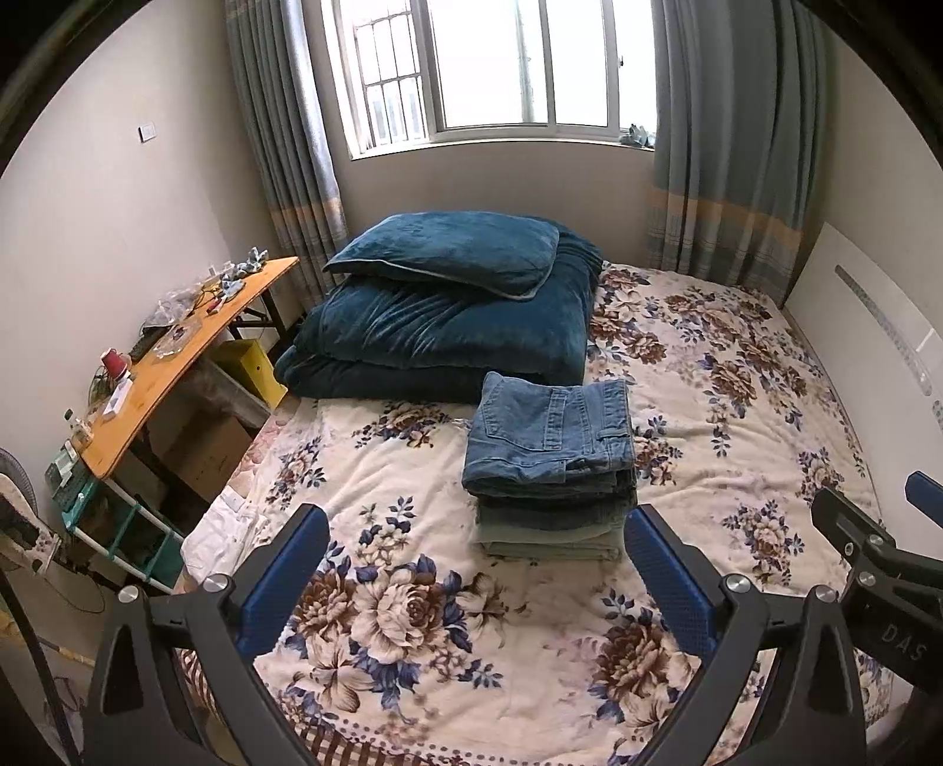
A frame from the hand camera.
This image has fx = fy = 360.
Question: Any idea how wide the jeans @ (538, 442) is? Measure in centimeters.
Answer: 25.7 cm

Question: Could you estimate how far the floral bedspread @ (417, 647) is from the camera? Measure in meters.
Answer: 0.509 m

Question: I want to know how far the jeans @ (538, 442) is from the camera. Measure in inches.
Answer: 22.3 in

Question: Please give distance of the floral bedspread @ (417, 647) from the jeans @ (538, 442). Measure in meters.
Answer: 0.411 m

